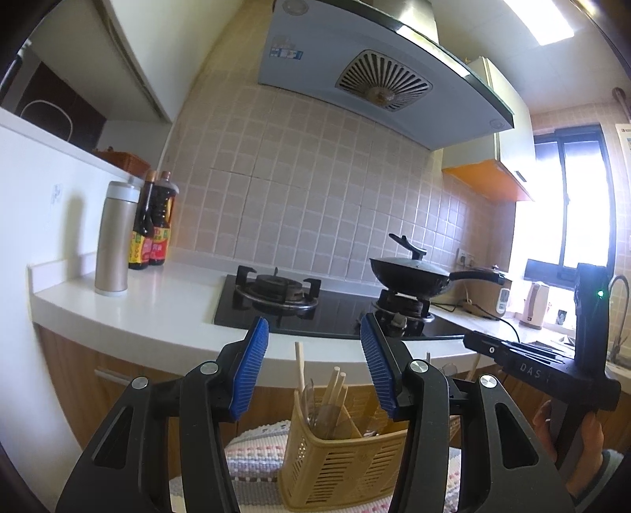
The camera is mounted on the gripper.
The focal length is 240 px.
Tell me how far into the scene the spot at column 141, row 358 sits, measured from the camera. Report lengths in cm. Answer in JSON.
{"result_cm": 25.2}
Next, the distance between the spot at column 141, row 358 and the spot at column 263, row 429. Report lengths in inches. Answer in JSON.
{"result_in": 8.4}
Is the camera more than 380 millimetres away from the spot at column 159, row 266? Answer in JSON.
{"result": true}
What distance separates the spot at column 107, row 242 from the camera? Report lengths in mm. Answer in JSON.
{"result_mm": 306}
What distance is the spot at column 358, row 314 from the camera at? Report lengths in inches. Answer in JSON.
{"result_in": 24.9}
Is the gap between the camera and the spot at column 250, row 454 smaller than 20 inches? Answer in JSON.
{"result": true}
